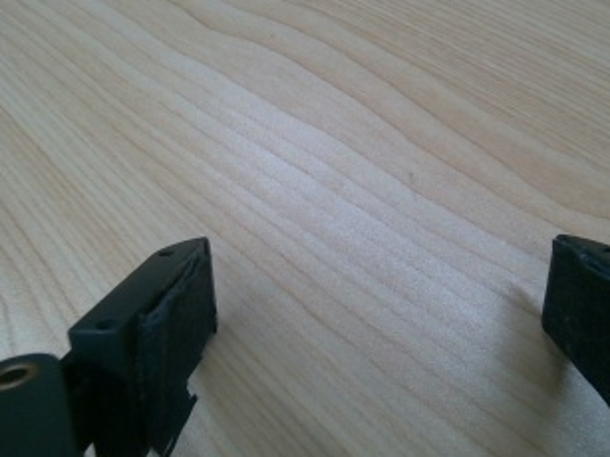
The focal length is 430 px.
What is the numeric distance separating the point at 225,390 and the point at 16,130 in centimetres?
10.5

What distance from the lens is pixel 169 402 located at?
0.07m

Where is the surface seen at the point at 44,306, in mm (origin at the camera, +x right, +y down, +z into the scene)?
(-63, 19, 110)

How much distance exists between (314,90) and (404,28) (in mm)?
44

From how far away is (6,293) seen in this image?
11.2 centimetres

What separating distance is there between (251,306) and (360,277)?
0.091ft

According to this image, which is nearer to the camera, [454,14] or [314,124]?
[314,124]

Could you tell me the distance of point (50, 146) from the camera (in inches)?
5.33

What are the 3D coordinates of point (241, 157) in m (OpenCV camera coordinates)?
(-0.018, -0.021, 0.129)

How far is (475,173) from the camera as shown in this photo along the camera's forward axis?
0.12 metres

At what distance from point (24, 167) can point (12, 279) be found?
0.118 ft

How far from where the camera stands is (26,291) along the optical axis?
11.2cm

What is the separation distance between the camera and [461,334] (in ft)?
0.32

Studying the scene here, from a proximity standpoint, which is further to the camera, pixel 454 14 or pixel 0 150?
pixel 454 14

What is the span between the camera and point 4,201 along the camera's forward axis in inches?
4.97

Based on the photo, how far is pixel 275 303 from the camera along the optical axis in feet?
0.35

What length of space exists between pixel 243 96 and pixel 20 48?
0.08m

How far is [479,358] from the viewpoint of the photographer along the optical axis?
3.75 inches

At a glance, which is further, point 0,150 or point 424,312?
point 0,150

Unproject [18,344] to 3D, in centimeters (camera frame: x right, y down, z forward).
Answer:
(-6.6, 2.7, 10.6)

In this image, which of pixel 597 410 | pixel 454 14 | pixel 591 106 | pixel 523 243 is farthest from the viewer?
pixel 454 14

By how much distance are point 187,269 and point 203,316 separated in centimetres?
1.4

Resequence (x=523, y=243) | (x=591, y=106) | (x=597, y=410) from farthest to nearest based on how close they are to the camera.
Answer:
(x=591, y=106), (x=523, y=243), (x=597, y=410)
